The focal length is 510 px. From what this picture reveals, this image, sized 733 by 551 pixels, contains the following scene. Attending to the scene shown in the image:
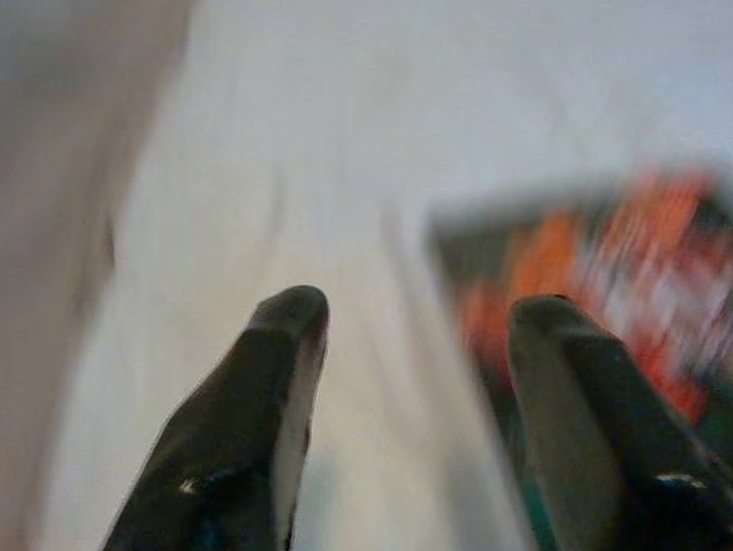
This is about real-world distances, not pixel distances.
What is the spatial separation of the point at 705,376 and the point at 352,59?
381mm

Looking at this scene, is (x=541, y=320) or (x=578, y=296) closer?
(x=541, y=320)

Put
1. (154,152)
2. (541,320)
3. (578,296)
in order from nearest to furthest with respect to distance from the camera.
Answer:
1. (541,320)
2. (578,296)
3. (154,152)

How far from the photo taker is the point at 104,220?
317 millimetres

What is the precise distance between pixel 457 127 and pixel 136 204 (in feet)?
0.73

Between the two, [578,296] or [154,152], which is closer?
[578,296]

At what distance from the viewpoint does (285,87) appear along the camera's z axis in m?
0.42

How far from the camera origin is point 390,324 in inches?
9.18

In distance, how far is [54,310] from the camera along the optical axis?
10.23 inches

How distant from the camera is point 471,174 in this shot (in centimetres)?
31.0

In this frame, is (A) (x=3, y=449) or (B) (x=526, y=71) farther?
(B) (x=526, y=71)

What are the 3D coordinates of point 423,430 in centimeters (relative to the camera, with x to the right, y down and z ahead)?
(2.2, 6.0, 19.5)

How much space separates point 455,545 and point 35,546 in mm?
149

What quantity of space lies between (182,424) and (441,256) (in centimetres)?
18.4

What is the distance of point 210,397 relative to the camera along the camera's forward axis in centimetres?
6.6

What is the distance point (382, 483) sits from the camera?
185 millimetres

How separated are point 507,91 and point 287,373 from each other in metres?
0.37

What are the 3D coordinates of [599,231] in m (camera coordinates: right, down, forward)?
(0.108, -0.020, 0.232)

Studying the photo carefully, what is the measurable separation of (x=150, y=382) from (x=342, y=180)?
0.16 metres

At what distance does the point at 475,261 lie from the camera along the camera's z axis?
23.0 cm

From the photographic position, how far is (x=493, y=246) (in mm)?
235

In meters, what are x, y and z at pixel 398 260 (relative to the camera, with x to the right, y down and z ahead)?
(0.016, -0.007, 0.261)

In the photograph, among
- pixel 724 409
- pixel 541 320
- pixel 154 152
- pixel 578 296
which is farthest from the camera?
pixel 154 152
